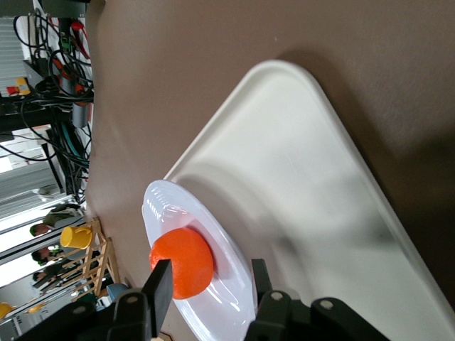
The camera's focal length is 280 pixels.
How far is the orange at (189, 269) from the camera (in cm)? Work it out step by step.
Physical size: about 7.2 cm
Opposite edges: (163, 235), (204, 289)
Apparent size = sqrt((204 - 163)^2 + (289 - 235)^2) = 68 px
Distance from the camera = focal length * physical size / apparent size = 280 * 7.2 / 68 = 29.6 cm
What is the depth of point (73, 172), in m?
0.863
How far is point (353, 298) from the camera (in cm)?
17.1
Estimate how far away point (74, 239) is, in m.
0.879
